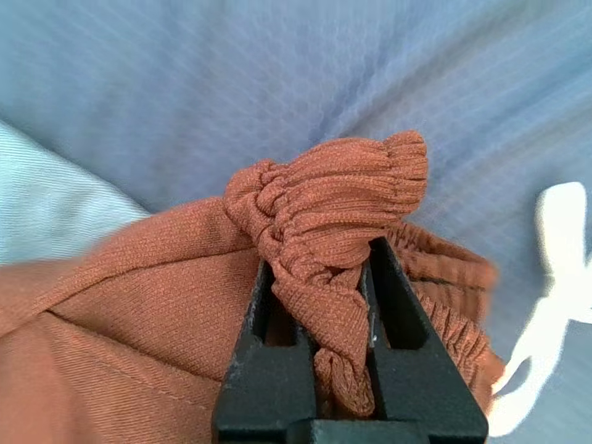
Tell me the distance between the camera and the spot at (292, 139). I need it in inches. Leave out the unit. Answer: 7.8
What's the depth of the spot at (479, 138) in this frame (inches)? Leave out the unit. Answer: 7.8
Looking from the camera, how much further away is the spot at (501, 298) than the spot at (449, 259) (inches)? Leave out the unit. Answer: 1.8
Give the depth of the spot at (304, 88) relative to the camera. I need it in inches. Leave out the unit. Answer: 7.6
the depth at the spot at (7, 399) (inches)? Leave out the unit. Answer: 6.5
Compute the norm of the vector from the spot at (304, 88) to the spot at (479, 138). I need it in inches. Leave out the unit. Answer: 3.5
